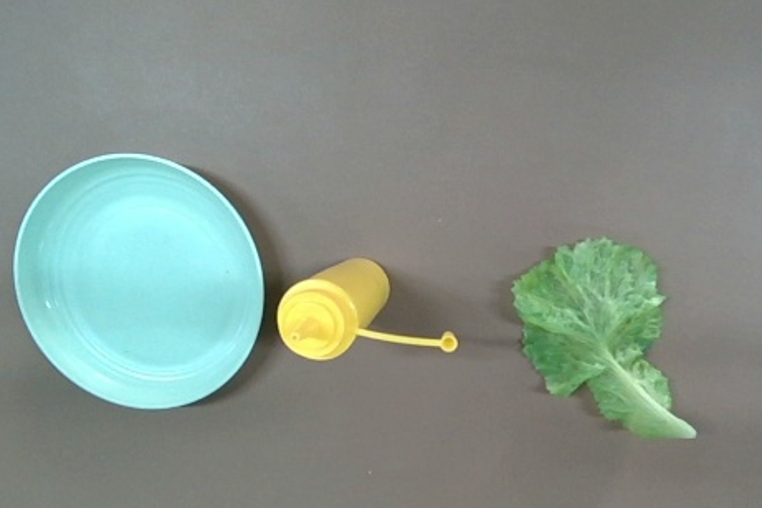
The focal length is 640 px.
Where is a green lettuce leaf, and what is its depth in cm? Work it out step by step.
Position in the image: (589, 303)
Edges: (575, 244), (617, 421)
Size in pixels = √((617 - 575)² + (421 - 244)²) = 182 px
Real size ≈ 14.1 cm
Depth = focal length · real size / size in pixels = 640 · 14.1 / 182 = 49.6 cm
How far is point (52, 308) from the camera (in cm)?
50.9
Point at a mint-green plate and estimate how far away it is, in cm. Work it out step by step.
Position in the image: (136, 262)
Edges: (138, 156), (138, 406)
Size in pixels = 406 - 156 = 250 px
Real size ≈ 19.6 cm
Depth = focal length · real size / size in pixels = 640 · 19.6 / 250 = 50.2 cm
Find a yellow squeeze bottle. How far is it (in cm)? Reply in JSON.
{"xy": [328, 311], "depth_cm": 36.0}
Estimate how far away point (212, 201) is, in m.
0.484
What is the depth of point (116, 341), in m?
0.521
